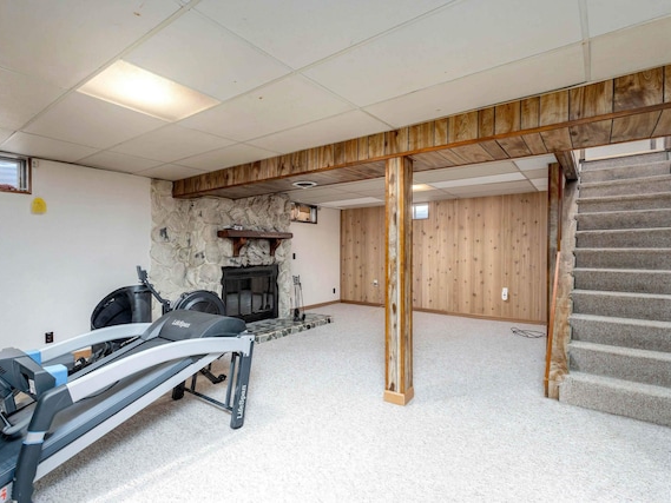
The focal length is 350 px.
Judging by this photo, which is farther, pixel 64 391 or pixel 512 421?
pixel 512 421

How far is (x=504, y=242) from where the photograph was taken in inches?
234

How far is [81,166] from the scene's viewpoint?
3842 millimetres

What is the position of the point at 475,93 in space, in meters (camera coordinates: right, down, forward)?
(0.83, -0.93, 2.09)

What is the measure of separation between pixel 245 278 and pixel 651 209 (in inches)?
204

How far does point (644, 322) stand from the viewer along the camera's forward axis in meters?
2.93

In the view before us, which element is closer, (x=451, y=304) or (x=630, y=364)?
(x=630, y=364)

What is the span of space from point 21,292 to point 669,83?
519cm

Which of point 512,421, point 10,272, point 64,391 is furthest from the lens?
point 10,272

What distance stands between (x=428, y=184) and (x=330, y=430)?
3614 millimetres

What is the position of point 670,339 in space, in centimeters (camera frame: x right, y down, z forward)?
(258, 68, 275)

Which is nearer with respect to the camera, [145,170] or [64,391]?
[64,391]

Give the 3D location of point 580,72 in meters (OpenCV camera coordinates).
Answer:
(1.27, -0.92, 1.84)

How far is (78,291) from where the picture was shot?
12.5ft

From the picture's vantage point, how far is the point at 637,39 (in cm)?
156

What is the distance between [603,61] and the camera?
5.70ft

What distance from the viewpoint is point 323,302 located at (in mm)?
7423

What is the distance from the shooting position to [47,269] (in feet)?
11.8

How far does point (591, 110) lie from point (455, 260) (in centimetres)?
458

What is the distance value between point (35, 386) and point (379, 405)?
2.13 metres

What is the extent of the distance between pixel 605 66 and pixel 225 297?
475 cm

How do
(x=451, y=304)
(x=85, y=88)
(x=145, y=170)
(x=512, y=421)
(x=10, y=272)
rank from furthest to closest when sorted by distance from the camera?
(x=451, y=304)
(x=145, y=170)
(x=10, y=272)
(x=512, y=421)
(x=85, y=88)

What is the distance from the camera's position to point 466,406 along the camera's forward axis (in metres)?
2.72
